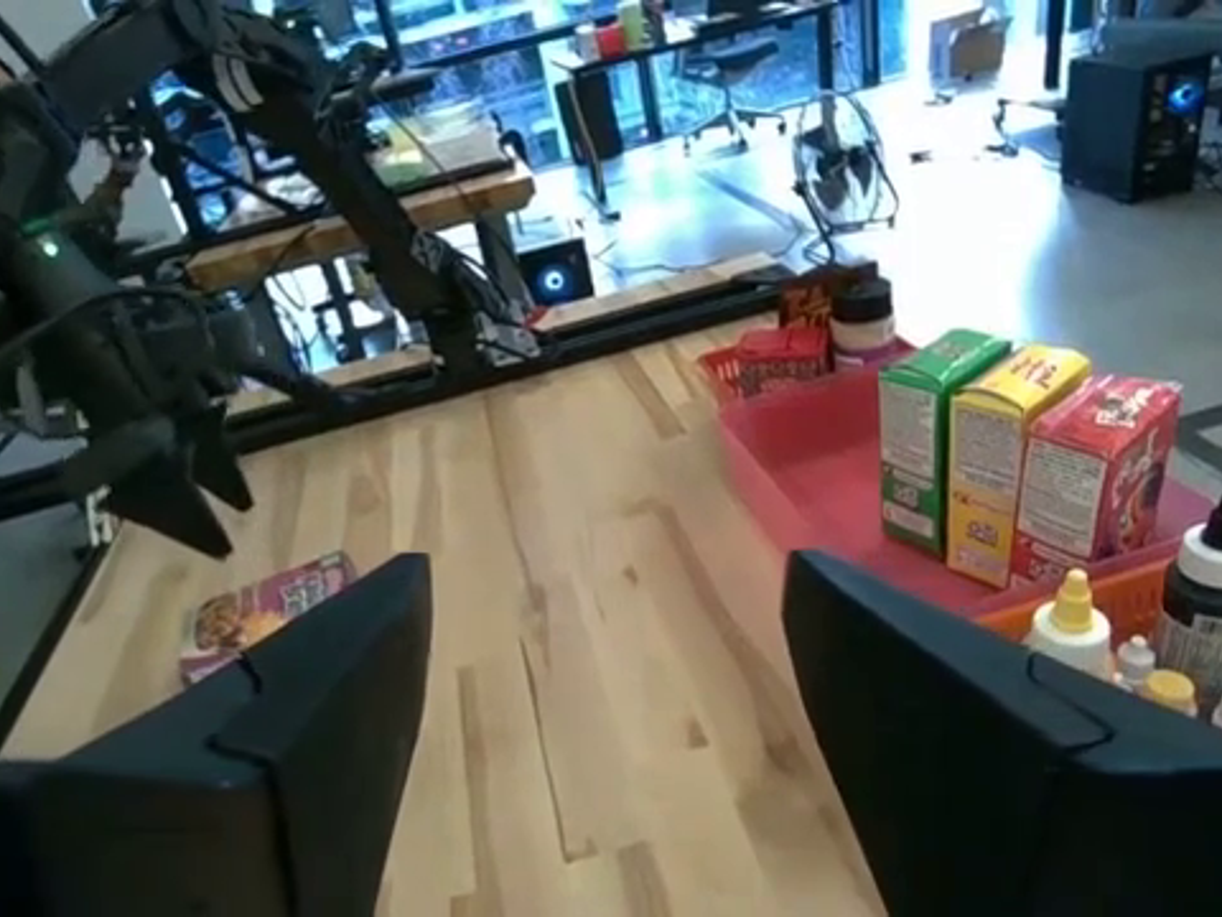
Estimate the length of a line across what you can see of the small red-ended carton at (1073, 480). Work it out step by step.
True size: about 7.0 cm
Edges: (1025, 474), (1158, 493)
Size in the image = sqrt((1158 - 1025)^2 + (493 - 474)^2) = 134 px
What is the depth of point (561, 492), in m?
0.69
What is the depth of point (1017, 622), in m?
0.40
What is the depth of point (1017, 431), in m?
0.42
